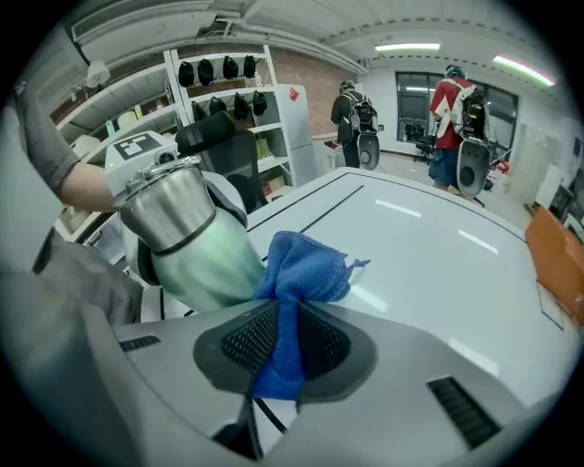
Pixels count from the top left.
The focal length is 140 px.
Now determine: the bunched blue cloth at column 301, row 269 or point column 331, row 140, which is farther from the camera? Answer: Looks like point column 331, row 140.
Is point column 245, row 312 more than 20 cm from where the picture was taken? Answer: no
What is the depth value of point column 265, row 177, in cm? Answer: Depth: 189.1 cm.
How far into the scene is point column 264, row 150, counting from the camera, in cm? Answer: It's 151.4 cm away.
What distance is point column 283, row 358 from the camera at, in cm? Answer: Looks like 8.2 cm.
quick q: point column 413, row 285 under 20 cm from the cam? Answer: yes
